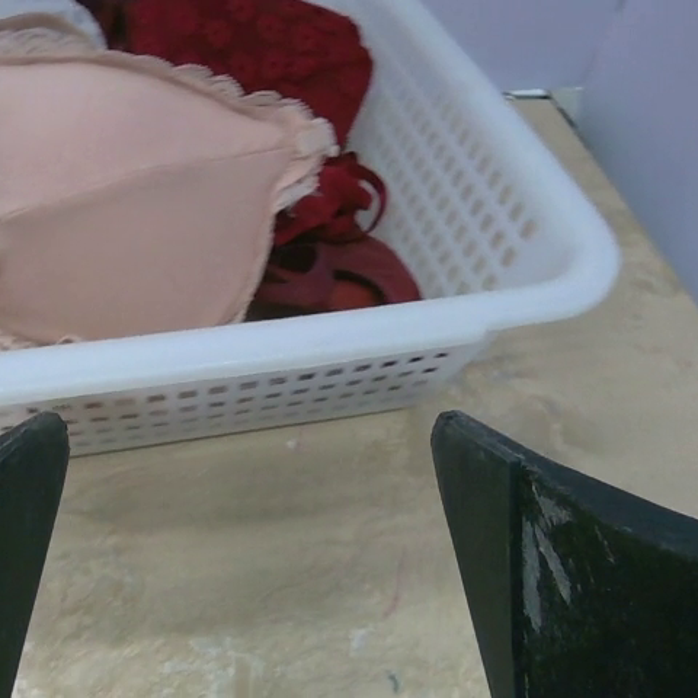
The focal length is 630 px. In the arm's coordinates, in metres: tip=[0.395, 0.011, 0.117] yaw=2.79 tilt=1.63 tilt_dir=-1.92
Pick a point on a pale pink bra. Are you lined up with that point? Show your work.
Pale pink bra: pixel (87, 175)
Going straight down, the gripper lands at: (247, 601)
Error right in the picture ≈ -0.053 m
Error up in the picture ≈ 0.092 m
Picture right, in the arm's axes = (cos(yaw), sin(yaw)) = (cos(2.79), sin(2.79)) = (-0.939, 0.344)
Picture up, in the arm's axes = (-sin(yaw), cos(yaw)) = (-0.344, -0.939)
Move = error right * picture right + error up * picture up = -0.053 * (-0.939, 0.344) + 0.092 * (-0.344, -0.939) = (0.018, -0.105) m
Target = tip + move = (0.395, 0.011) + (0.018, -0.105) = (0.413, -0.094) m
Distance to move = sqrt(0.018^2 + (-0.105)^2) = 0.107 m
Lined up (within 0.02 m)? 0.107 >= 0.02, so no
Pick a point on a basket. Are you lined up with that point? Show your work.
Basket: pixel (495, 229)
Going straight down, the gripper lands at: (247, 601)
Error right in the picture ≈ 0.098 m
Error up in the picture ≈ 0.119 m
Picture right, in the arm's axes = (cos(yaw), sin(yaw)) = (cos(2.79), sin(2.79)) = (-0.939, 0.344)
Picture up, in the arm's axes = (-sin(yaw), cos(yaw)) = (-0.344, -0.939)
Move = error right * picture right + error up * picture up = 0.098 * (-0.939, 0.344) + 0.119 * (-0.344, -0.939) = (-0.133, -0.078) m
Target = tip + move = (0.395, 0.011) + (-0.133, -0.078) = (0.262, -0.067) m
Distance to move = sqrt((-0.133)^2 + (-0.078)^2) = 0.154 m
Lined up (within 0.02 m)? 0.154 >= 0.02, so no
